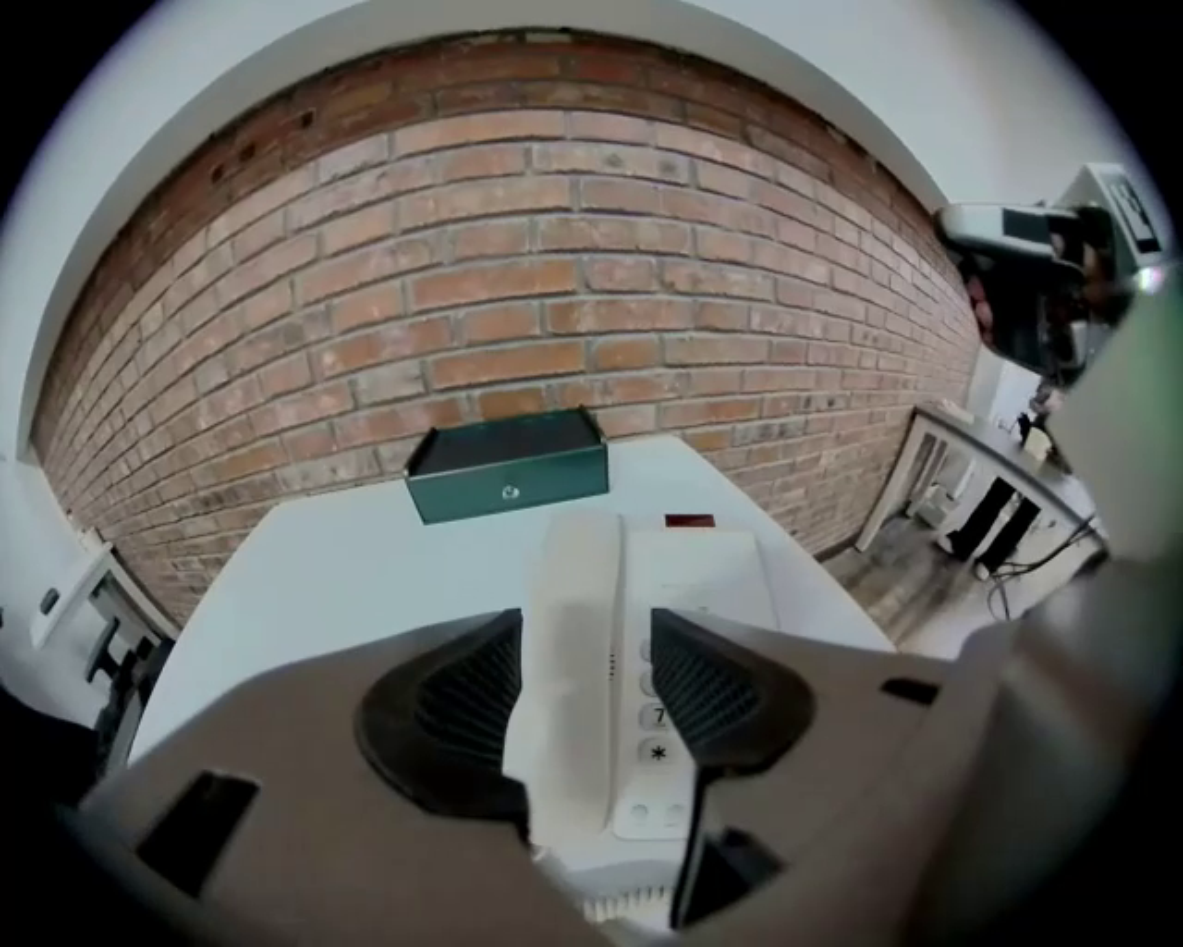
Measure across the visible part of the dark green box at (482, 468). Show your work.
Physical size ≈ 25.1 cm
Opposite edges: (405, 482), (607, 446)
Size in the image = √((607 − 405)² + (482 − 446)²) = 205 px
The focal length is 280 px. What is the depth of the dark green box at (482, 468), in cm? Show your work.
Depth = focal length × physical size / size in the image = 280 × 25.1 / 205 = 34.3 cm
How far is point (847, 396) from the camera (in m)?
0.597
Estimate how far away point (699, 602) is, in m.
0.165
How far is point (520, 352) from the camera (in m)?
0.389
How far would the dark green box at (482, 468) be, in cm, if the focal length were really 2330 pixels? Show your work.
Depth = focal length × physical size / size in the image = 2330 × 25.1 / 205 = 285.3 cm
